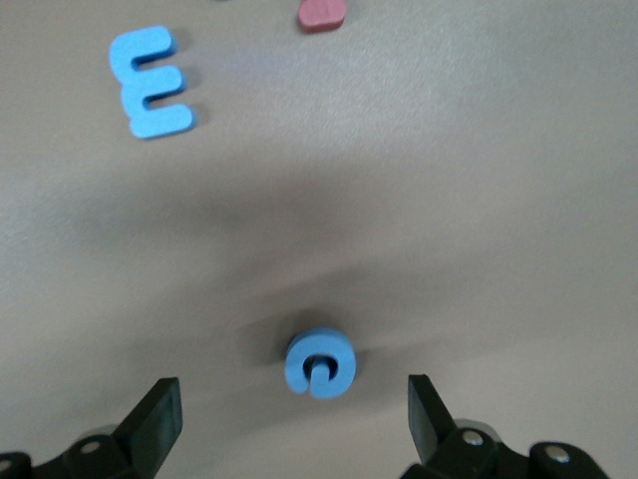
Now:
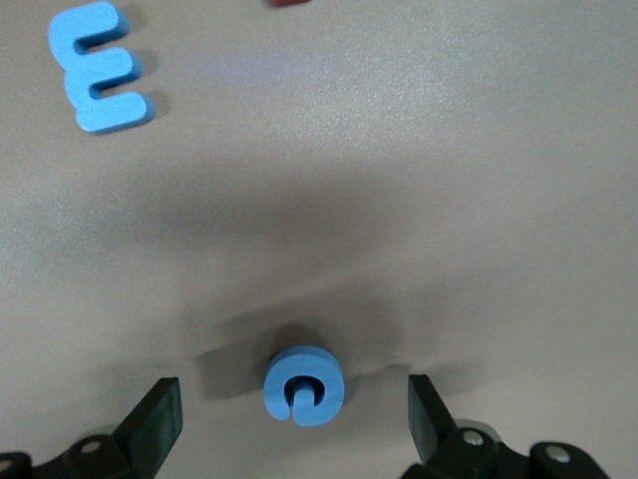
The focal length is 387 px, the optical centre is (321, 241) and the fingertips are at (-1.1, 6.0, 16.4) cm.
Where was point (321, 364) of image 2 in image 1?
[335, 344]
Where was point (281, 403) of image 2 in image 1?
[300, 378]
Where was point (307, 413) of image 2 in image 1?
[323, 387]
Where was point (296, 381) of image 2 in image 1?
[313, 359]
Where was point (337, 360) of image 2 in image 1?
[348, 340]
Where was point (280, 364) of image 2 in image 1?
[299, 344]
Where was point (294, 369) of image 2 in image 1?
[311, 348]
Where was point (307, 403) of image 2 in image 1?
[323, 378]
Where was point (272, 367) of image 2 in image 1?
[292, 347]
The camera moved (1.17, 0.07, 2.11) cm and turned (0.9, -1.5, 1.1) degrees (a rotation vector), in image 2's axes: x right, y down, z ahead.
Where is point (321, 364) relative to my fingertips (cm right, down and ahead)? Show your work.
Match in image 1: (335, 344)
Lens distortion: small
Corrected for the turn = (335, 344) rotated by (-0.9, 1.5, -1.1) degrees = (347, 350)
Parallax in x = 347 − 321 = 26 px
Pixels from centre = 347 − 321 = 26 px
Depth = (focal length × move right − pixels from centre × move ahead) / parallax = (387 × 1.17 − 26 × 2.11) / 26 = (452.79 − 54.86) / 26 = 397.93 / 26 = 15.3 cm
Right of the camera = (x − centre x) × depth / focal length = (321 − 321) × 15.3 / 387 = 0.0 cm
Down from the camera = (y − centre y) × depth / focal length = (364 − 241) × 15.3 / 387 = 4.9 cm
Offset = (right, down, depth) − fingertips = (0.0, 4.9, 15.3) − (-1.1, 6.0, 16.4) = (1.1, -1.1, -1.1) cm
Between the fingers? maybe
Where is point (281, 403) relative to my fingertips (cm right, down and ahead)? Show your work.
Match in image 1: (300, 378)
Lens distortion: small
Corrected for the turn = (300, 378) rotated by (-0.9, 1.5, -1.1) degrees = (313, 385)
Parallax in x = 313 − 281 = 32 px
Pixels from centre = 313 − 321 = -8 px
Depth = (focal length × move right − pixels from centre × move ahead) / parallax = (387 × 1.17 − (-8) × 2.11) / 32 = (452.79 − (-16.88)) / 32 = 469.67 / 32 = 14.7 cm
Right of the camera = (x − centre x) × depth / focal length = (281 − 321) × 14.7 / 387 = -1.5 cm
Down from the camera = (y − centre y) × depth / focal length = (403 − 241) × 14.7 / 387 = 6.2 cm
Offset = (right, down, depth) − fingertips = (-1.5, 6.2, 14.7) − (-1.1, 6.0, 16.4) = (-0.4, 0.2, -1.7) cm
Between the fingers? yes
